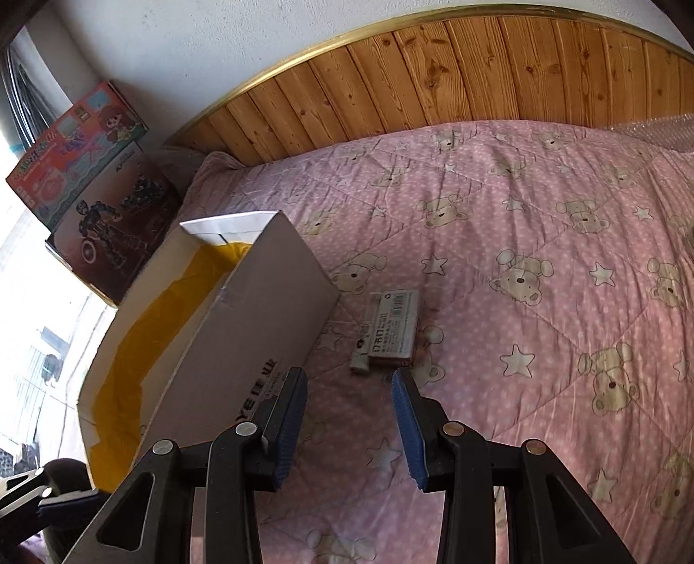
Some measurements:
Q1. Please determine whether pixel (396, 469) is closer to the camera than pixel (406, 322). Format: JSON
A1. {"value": true}

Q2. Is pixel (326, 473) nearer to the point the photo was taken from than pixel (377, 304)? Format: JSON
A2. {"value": true}

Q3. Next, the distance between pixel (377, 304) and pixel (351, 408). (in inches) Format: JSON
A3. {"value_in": 4.0}

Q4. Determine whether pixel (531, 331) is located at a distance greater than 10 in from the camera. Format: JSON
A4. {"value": false}

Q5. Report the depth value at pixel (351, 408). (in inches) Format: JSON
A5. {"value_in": 8.7}

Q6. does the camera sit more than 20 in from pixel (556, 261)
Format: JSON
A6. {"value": false}

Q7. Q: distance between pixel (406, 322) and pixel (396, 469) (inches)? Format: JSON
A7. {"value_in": 4.7}

